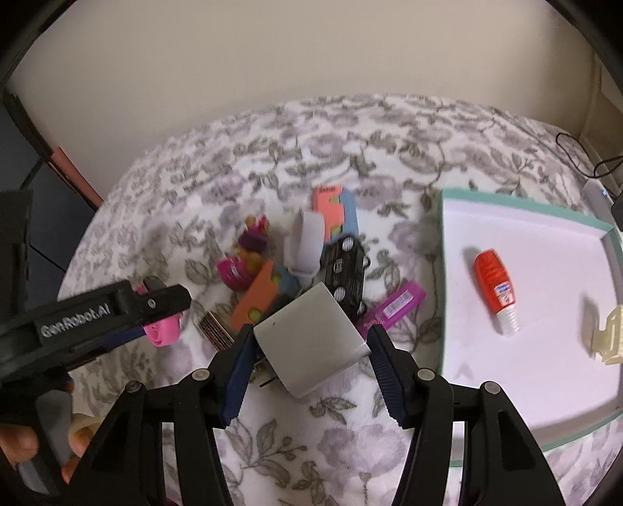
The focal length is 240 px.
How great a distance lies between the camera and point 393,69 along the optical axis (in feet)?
1.055

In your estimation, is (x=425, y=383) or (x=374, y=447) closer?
(x=425, y=383)

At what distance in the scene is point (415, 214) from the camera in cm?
22.1

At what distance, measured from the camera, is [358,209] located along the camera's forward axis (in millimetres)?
242

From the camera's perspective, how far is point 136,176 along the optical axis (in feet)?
1.667

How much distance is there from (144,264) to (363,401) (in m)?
0.343

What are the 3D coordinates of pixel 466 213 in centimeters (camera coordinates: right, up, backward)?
(16.0, 5.6, -20.3)

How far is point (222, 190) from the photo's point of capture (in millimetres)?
321

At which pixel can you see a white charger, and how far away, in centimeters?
[312, 343], 10.1 centimeters

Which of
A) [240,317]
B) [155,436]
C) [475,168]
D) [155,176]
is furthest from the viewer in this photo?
[155,176]

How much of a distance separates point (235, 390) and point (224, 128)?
1.799 feet

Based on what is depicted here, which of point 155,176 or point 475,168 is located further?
point 155,176

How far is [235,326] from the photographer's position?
0.193 meters

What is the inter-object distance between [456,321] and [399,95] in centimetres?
42.1

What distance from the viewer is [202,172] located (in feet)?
1.227

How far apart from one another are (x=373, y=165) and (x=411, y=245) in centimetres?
12.1

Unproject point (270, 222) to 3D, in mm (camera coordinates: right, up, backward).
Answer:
(-46, 52, -266)

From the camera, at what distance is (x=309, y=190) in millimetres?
274
